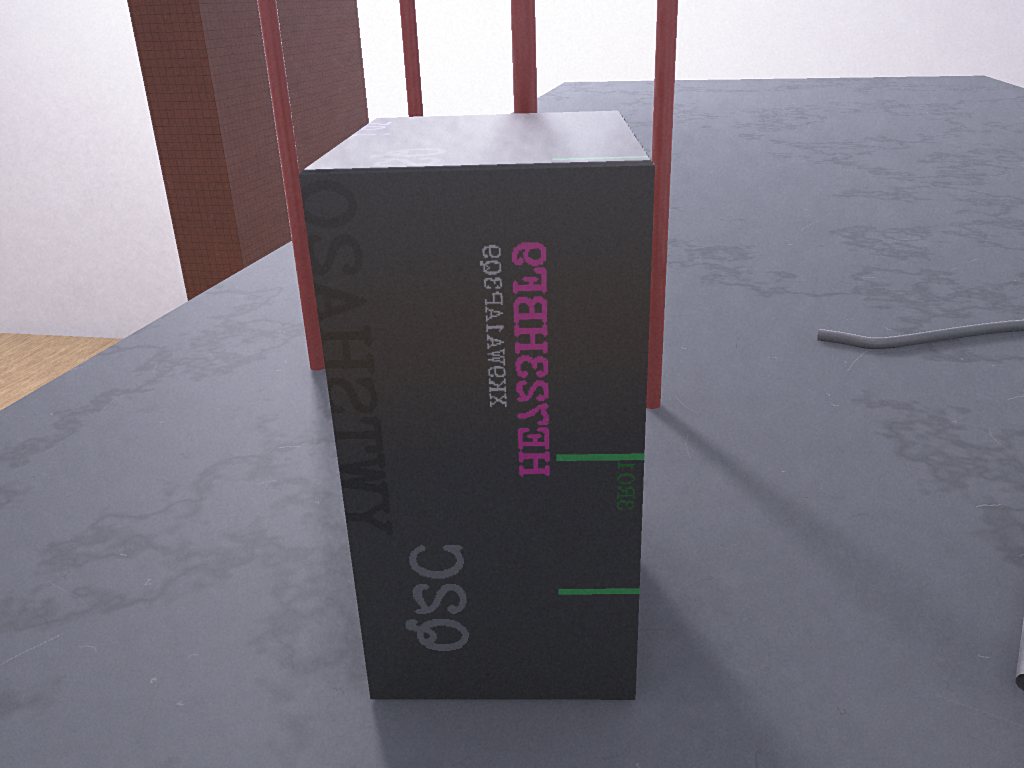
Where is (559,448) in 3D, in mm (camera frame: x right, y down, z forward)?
(10, 13, 174)

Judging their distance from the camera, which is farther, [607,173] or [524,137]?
[524,137]

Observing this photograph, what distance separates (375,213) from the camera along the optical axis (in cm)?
15.5

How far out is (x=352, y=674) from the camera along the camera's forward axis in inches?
8.40

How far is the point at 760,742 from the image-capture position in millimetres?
190

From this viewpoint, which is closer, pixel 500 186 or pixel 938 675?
pixel 500 186

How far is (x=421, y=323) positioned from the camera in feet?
0.536

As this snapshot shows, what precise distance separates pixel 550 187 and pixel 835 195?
0.606m

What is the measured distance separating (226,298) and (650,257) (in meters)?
0.391

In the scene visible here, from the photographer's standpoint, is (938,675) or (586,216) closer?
(586,216)

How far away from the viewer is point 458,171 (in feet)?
0.496

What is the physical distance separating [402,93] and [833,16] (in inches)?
48.29

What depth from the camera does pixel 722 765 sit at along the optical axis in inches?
7.27

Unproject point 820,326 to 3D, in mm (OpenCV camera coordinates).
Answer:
(155, -29, 422)

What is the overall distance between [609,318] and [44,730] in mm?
165

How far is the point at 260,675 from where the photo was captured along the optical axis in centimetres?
21.4

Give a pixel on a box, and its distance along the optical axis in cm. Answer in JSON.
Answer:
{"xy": [489, 396], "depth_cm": 16.9}

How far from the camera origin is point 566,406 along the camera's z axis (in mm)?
170
